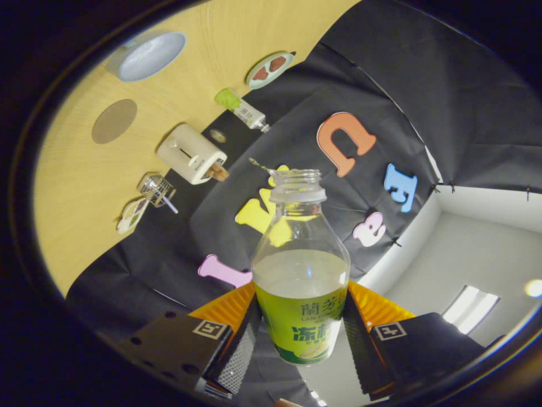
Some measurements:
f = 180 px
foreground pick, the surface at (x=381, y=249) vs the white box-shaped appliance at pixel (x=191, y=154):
the white box-shaped appliance at pixel (x=191, y=154)
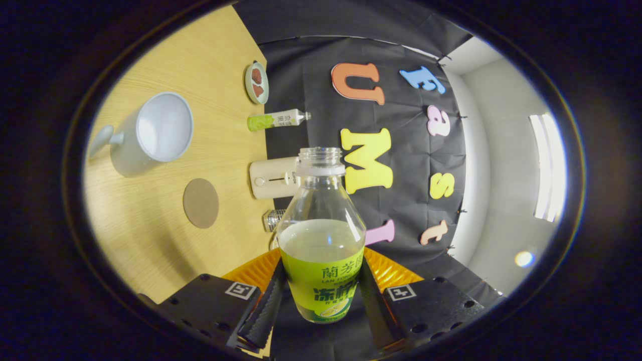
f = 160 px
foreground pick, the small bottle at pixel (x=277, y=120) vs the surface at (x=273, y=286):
the surface at (x=273, y=286)
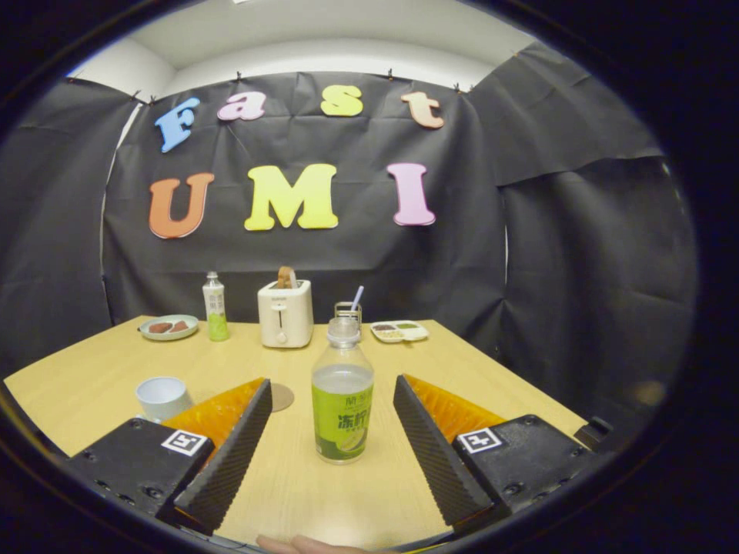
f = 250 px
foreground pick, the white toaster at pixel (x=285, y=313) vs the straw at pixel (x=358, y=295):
the white toaster
